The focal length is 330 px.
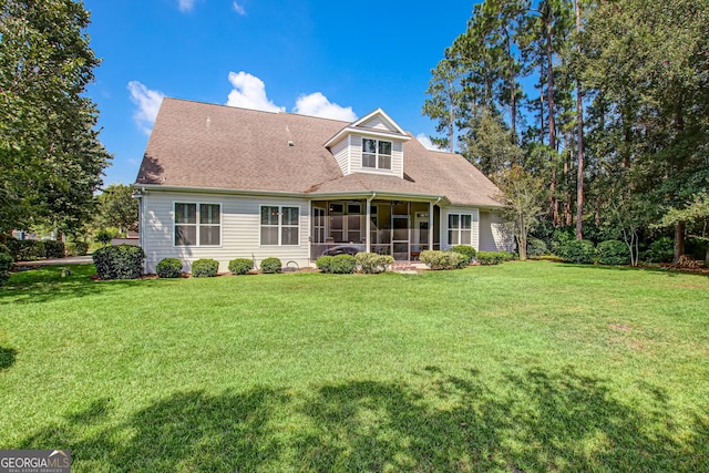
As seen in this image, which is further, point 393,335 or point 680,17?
point 680,17

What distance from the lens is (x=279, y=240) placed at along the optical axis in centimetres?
1398

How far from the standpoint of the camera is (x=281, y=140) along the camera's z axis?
17.0 metres

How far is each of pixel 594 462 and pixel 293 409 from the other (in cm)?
249

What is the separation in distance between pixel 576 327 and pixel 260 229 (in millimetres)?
11167

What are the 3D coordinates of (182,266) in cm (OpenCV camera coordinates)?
(-629, 109, 1217)

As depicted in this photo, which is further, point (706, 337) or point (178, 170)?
point (178, 170)

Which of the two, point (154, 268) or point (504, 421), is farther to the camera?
point (154, 268)

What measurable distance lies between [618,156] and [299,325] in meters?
21.1

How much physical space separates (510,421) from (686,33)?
51.8 ft

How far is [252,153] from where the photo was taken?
50.2 feet

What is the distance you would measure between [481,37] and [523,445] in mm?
33562

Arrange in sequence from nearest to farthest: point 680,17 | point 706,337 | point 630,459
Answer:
point 630,459 < point 706,337 < point 680,17

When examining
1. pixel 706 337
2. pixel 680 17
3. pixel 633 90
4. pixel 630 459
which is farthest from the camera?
pixel 633 90

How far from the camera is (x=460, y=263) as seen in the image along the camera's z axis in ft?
47.0

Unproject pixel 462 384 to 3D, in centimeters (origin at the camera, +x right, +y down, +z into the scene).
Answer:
(120, 165, 371)

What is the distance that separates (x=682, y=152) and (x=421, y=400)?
17.2m

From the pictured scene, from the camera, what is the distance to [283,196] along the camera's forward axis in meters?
13.9

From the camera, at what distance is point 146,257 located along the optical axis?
12125mm

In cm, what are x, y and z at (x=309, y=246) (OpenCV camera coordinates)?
(-194, 43, 1444)

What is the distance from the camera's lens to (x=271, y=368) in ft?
13.4

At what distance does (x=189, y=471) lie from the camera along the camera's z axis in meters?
2.38

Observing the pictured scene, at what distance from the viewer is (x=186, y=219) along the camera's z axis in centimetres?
1261
